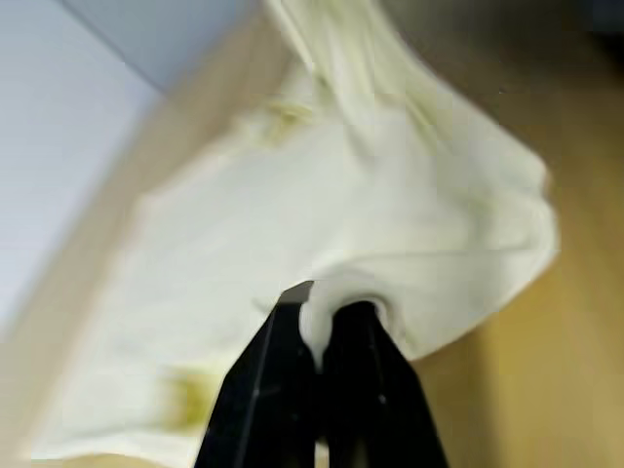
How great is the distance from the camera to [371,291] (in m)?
0.072

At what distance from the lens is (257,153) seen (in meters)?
0.327

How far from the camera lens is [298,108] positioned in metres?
0.314

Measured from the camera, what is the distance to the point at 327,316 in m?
0.067

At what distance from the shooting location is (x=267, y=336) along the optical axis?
0.202ft

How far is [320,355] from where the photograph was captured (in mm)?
63
